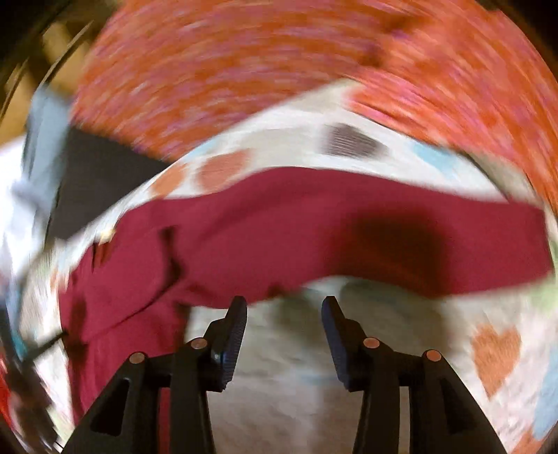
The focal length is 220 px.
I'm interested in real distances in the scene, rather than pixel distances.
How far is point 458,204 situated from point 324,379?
0.204 meters

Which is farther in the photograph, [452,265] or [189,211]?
[189,211]

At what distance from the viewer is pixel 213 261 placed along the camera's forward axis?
0.194 metres

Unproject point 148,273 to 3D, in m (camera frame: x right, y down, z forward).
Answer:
(-0.147, 0.029, 0.207)

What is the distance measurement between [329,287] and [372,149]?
172 millimetres

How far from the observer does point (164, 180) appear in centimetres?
31.2

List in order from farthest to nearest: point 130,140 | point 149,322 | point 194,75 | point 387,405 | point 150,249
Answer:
point 130,140, point 194,75, point 150,249, point 149,322, point 387,405

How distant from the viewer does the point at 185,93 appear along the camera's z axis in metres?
0.281

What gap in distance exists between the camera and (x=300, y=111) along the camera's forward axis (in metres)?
0.300

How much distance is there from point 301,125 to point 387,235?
20.8 centimetres

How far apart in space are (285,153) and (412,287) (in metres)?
0.206

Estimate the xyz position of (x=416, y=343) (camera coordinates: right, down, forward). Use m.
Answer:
(0.104, 0.073, 0.129)

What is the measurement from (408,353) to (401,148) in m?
0.221

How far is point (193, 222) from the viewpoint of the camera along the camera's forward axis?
215 mm

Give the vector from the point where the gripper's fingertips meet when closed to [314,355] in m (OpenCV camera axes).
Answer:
(0.025, 0.046, 0.019)

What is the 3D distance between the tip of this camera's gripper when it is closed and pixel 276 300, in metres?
0.048

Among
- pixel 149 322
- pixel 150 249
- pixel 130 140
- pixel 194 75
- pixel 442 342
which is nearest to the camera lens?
pixel 442 342

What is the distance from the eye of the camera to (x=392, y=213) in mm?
170

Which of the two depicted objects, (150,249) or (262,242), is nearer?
(262,242)

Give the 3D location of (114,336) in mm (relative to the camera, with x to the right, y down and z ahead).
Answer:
(-198, 106, 183)

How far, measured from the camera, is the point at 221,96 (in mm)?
303

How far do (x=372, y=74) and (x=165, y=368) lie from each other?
464mm

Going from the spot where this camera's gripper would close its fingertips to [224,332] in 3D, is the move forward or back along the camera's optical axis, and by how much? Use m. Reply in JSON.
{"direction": "back", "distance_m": 0.045}

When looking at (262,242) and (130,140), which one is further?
(130,140)

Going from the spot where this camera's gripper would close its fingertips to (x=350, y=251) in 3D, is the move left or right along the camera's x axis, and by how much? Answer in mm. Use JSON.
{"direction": "right", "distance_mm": 56}

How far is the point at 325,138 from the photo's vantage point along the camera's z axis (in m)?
0.246

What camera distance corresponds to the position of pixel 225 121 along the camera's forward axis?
349mm
